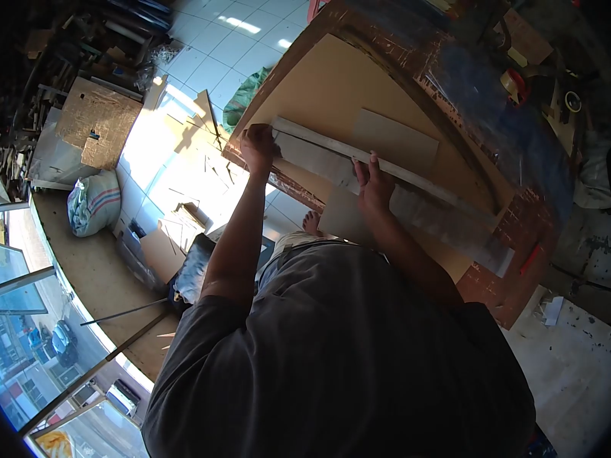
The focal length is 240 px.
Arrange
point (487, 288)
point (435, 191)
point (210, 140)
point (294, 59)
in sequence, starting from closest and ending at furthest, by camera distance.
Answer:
1. point (435, 191)
2. point (294, 59)
3. point (487, 288)
4. point (210, 140)

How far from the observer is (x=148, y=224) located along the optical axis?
1.64m

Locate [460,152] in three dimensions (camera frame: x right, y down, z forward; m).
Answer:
(0.436, -0.213, 0.531)

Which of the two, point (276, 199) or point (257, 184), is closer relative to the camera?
point (257, 184)

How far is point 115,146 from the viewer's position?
4.933ft

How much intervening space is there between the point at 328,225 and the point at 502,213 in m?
0.56

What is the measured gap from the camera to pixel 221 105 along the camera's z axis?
1.43 meters

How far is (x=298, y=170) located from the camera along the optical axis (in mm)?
595

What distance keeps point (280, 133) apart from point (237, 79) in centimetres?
129.1

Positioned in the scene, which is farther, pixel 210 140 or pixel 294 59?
pixel 210 140

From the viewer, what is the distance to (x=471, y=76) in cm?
48.0

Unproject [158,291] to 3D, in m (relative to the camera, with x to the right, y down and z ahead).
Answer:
(-1.260, 0.543, 1.673)

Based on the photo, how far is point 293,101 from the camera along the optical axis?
556 millimetres

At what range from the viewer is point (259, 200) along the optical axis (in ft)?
1.65

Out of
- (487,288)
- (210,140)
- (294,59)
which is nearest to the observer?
(294,59)

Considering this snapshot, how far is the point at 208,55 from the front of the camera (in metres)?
1.43

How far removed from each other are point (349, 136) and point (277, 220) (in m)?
1.04

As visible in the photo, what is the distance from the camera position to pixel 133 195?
5.447ft

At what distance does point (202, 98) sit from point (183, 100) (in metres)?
0.19

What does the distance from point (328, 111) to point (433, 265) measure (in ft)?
1.47

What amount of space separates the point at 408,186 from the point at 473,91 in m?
0.40

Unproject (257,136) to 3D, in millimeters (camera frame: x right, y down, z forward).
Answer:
(-119, -224, 535)

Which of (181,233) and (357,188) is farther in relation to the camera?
(181,233)
